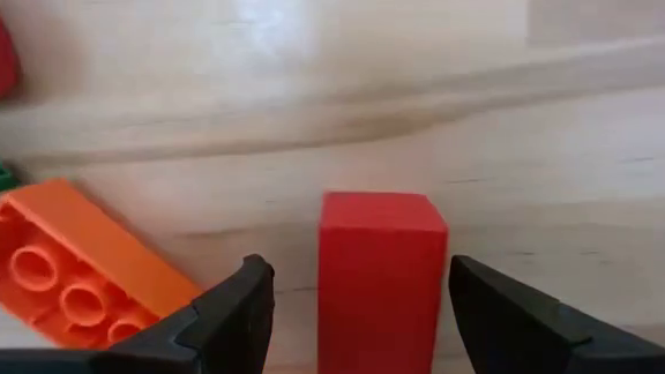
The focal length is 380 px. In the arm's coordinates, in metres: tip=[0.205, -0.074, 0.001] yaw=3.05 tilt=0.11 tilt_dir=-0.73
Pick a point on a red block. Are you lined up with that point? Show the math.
Red block: at (381, 289)
Where the gripper would land: (362, 275)
Offset right in the picture ≈ 0.004 m
Offset up in the picture ≈ 0.006 m (measured in the arm's xy plane; from this camera angle, the point appears below the landing spot)
Picture right, in the arm's axes = (cos(yaw), sin(yaw)) = (cos(3.05), sin(3.05)) = (-0.996, 0.091)
Picture up, in the arm's axes = (-sin(yaw), cos(yaw)) = (-0.091, -0.996)
Move = offset right × picture right + offset up × picture up = 0.004 × (-0.996, 0.091) + 0.006 × (-0.091, -0.996) = (-0.005, -0.006) m
Goal = tip + move = (0.205, -0.074) + (-0.005, -0.006) = (0.200, -0.080) m
Distance to move = √((-0.005)² + (-0.006)²) = 0.008 m
Lined up (within 0.02 m)? 0.008 < 0.02, so yes
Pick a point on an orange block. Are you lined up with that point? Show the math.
Orange block: at (67, 271)
Where the gripper would land: (362, 275)
Offset right in the picture ≈ -0.081 m
Offset up in the picture ≈ 0.005 m
Picture right, in the arm's axes = (cos(yaw), sin(yaw)) = (cos(3.05), sin(3.05)) = (-0.996, 0.091)
Picture up, in the arm's axes = (-sin(yaw), cos(yaw)) = (-0.091, -0.996)
Move = offset right × picture right + offset up × picture up = -0.081 × (-0.996, 0.091) + 0.005 × (-0.091, -0.996) = (0.080, -0.012) m
Goal = tip + move = (0.205, -0.074) + (0.080, -0.012) = (0.285, -0.086) m
Distance to move = √(0.080² + (-0.012)²) = 0.081 m
Lined up (within 0.02 m)? 0.081 ≥ 0.02, so no
